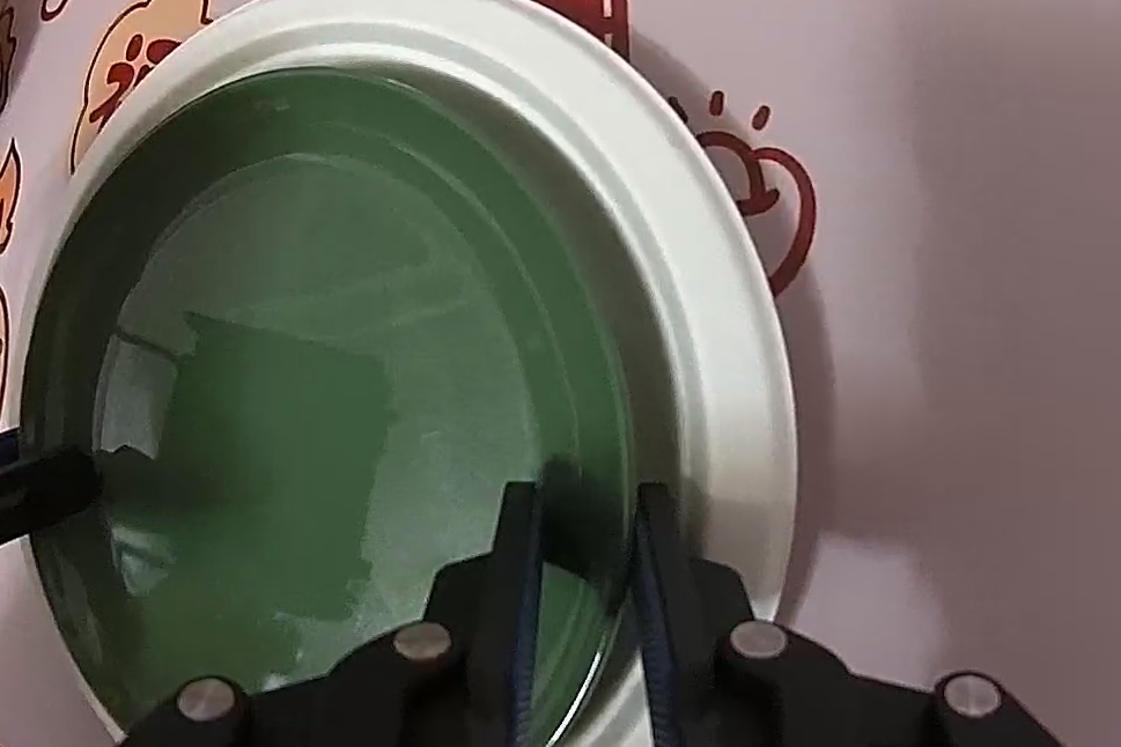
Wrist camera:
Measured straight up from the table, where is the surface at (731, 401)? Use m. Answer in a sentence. Measured up from the table, the surface at (731, 401) is at 0.018 m.
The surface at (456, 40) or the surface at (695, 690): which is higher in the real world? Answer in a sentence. The one that's higher is the surface at (695, 690).
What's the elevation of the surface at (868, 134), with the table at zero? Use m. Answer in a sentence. The surface at (868, 134) is 0.000 m above the table.
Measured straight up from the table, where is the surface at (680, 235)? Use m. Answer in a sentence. The surface at (680, 235) is 0.019 m above the table.
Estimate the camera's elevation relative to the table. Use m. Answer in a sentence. The lens's height over the table is 0.141 m.
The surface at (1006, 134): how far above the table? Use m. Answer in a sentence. Relative to the table, the height of the surface at (1006, 134) is 0.000 m.
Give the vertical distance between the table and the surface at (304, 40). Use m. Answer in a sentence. The surface at (304, 40) is 0.017 m above the table.
